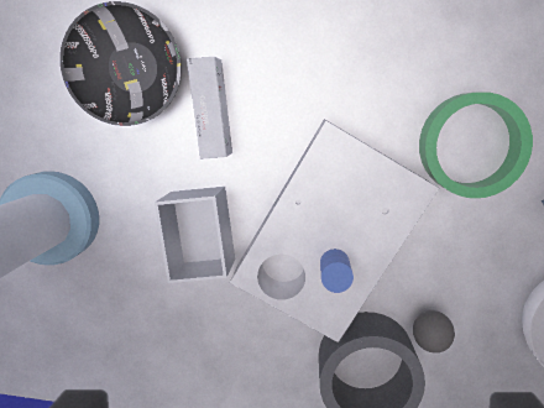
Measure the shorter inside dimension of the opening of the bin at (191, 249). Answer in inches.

1.9 inches.

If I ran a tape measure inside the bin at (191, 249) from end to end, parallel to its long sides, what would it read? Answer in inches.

2.8 inches.

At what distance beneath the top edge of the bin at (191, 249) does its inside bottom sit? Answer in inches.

1.8 inches.

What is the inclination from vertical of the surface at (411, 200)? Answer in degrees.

90°.

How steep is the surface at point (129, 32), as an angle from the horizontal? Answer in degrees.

30°.

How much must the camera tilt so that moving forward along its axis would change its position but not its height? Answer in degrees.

76°.

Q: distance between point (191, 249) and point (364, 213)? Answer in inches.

7.0 inches.

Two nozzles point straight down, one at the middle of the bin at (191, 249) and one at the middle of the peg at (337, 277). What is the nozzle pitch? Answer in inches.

5.1 inches.

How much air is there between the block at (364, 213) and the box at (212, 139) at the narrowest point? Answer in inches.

2.3 inches.

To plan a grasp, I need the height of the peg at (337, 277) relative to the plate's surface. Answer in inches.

1.3 inches.

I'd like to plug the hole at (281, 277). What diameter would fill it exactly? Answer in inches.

1.7 inches.

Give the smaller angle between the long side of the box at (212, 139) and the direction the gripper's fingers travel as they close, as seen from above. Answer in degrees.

84°.

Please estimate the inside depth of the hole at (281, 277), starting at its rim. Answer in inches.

1.6 inches.

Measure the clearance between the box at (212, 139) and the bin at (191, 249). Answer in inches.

1.2 inches.

